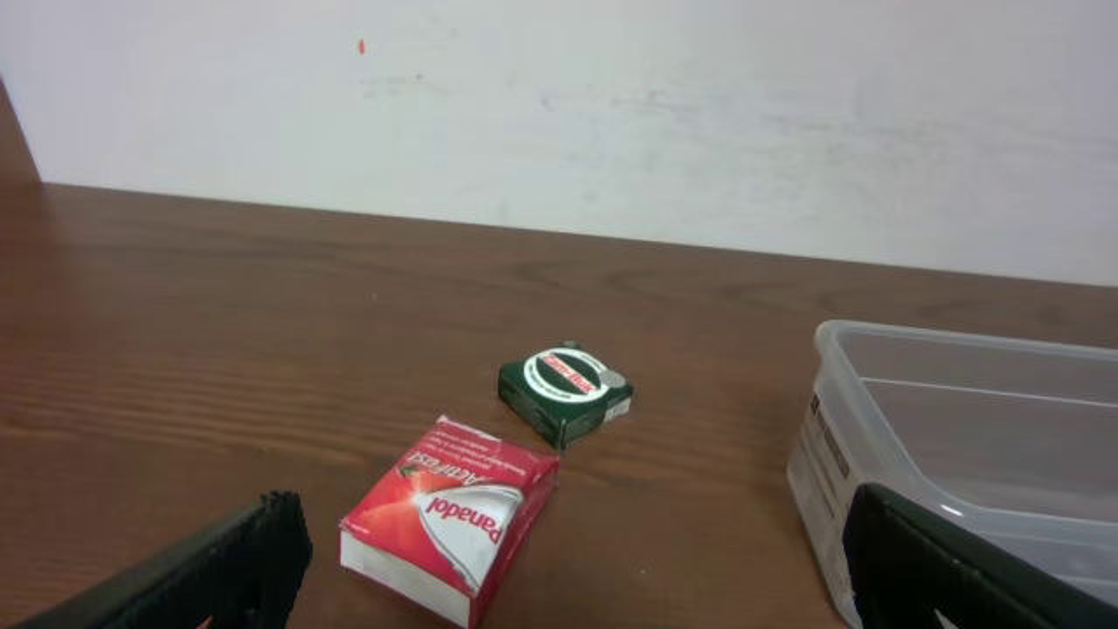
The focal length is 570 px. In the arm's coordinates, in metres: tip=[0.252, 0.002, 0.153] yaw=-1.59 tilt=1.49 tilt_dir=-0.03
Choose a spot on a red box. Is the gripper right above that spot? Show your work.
Red box: at (437, 526)
Going straight down, the gripper lands: below the image
Gap right in the image ≈ -0.039 m
Gap up in the image ≈ 0.099 m
Image right, in the arm's axes = (cos(yaw), sin(yaw)) = (cos(-1.59), sin(-1.59)) = (-0.019, -1.000)
Image up, in the arm's axes = (-sin(yaw), cos(yaw)) = (1.000, -0.019)
Move = gap right × image right + gap up × image up = -0.039 × (-0.019, -1.000) + 0.099 × (1.000, -0.019) = (0.100, 0.037) m
Goal = tip + move = (0.252, 0.002) + (0.100, 0.037) = (0.352, 0.039) m
Distance to move = √(0.100² + 0.037²) = 0.107 m
Lined up (within 0.02 m)? 0.107 ≥ 0.02, so no
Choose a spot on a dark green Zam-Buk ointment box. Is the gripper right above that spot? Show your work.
Dark green Zam-Buk ointment box: at (561, 390)
Going straight down, the gripper lands: below the image
Gap right in the image ≈ 0.015 m
Gap up in the image ≈ 0.211 m
Image right, in the arm's axes = (cos(yaw), sin(yaw)) = (cos(-1.59), sin(-1.59)) = (-0.019, -1.000)
Image up, in the arm's axes = (-sin(yaw), cos(yaw)) = (1.000, -0.019)
Move = gap right × image right + gap up × image up = 0.015 × (-0.019, -1.000) + 0.211 × (1.000, -0.019) = (0.211, -0.019) m
Goal = tip + move = (0.252, 0.002) + (0.211, -0.019) = (0.463, -0.017) m
Distance to move = √(0.211² + (-0.019)²) = 0.212 m
Lined up (within 0.02 m)? 0.212 ≥ 0.02, so no
